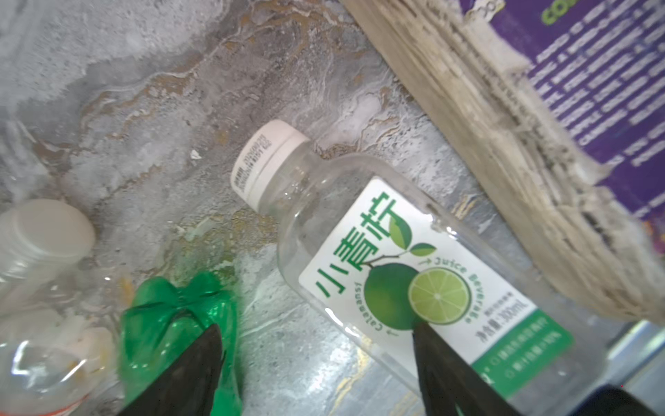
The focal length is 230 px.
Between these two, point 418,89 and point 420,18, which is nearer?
point 420,18

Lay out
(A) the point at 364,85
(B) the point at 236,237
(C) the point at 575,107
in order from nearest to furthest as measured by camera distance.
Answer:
(C) the point at 575,107, (A) the point at 364,85, (B) the point at 236,237

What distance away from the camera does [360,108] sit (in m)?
0.13

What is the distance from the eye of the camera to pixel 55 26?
5.74 inches

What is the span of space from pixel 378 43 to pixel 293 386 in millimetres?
194

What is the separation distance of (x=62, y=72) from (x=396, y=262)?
0.745ft

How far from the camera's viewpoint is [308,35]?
0.417 ft

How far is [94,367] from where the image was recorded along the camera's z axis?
136 millimetres

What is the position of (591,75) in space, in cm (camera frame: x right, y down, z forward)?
(10.3, -4.6, 8.8)

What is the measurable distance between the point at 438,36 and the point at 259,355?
186mm

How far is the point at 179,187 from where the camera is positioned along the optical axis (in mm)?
147

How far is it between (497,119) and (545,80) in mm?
21

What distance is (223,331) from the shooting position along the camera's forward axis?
0.421 feet

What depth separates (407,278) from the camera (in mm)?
91

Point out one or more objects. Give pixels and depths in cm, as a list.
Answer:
- worn purple-cover book (504, 143): 9.5 cm
- lime-label bottle (414, 281): 9.1 cm

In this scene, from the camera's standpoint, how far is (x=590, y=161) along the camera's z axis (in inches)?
3.50

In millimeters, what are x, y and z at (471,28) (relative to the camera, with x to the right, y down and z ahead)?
(58, -63, 88)

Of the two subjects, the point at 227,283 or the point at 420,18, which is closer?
the point at 420,18
